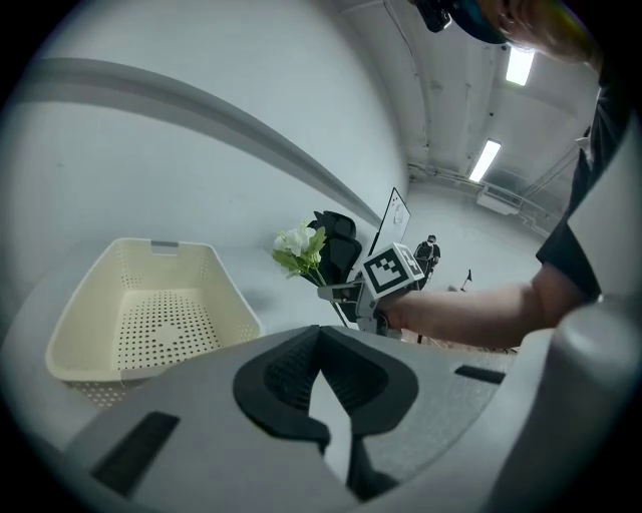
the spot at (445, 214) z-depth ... 3164 millimetres.
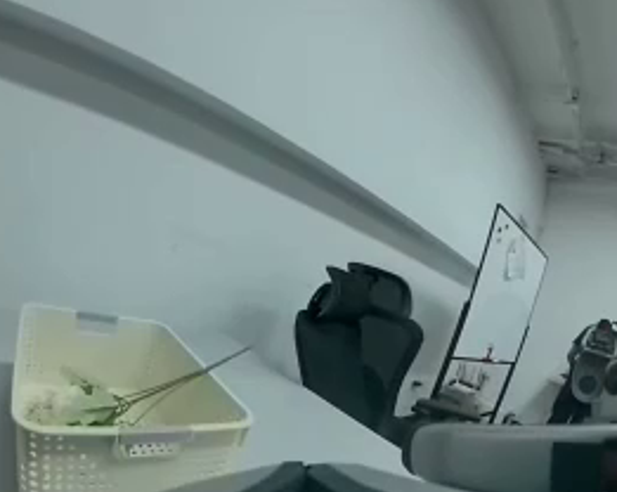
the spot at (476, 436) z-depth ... 115 millimetres.
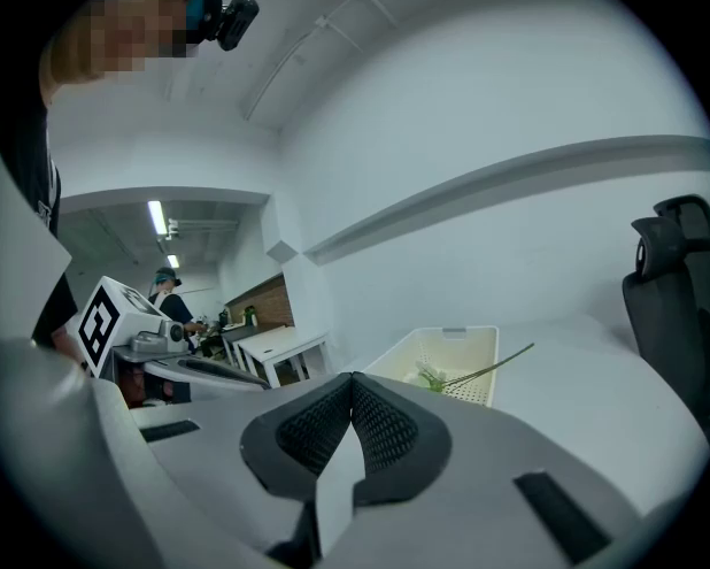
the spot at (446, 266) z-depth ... 936 millimetres.
